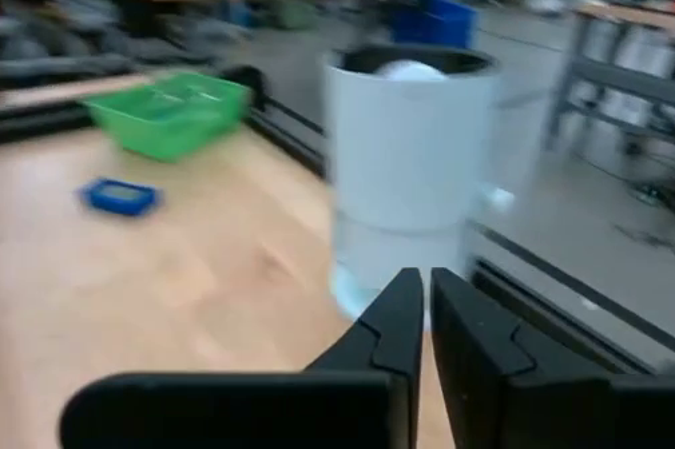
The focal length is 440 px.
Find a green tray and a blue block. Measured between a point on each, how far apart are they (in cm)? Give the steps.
Green tray: pixel (179, 128), depth ≈ 49.2 cm
Blue block: pixel (119, 197), depth ≈ 42.5 cm
Gap in the image plane ≈ 8.4 cm
Depth gap = 49.2 − 42.5 = 6.7 cm
Straight-line distance = √(gap in the image plane² + depth gap²) = √(8.4² + 6.7²) = 10.7 cm
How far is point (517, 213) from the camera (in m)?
1.990
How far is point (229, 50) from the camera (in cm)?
334.1
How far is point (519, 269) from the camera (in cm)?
166.1
